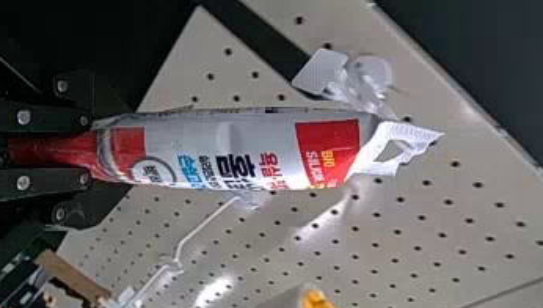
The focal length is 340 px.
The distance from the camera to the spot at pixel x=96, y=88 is 13 centimetres.
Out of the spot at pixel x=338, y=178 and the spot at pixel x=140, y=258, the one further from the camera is the spot at pixel x=140, y=258.
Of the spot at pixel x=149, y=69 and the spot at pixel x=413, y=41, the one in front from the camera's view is the spot at pixel x=413, y=41.
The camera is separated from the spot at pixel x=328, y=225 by 35 centimetres.
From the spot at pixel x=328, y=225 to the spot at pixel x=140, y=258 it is 28 centimetres.
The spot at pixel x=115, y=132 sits 11 centimetres from the camera.
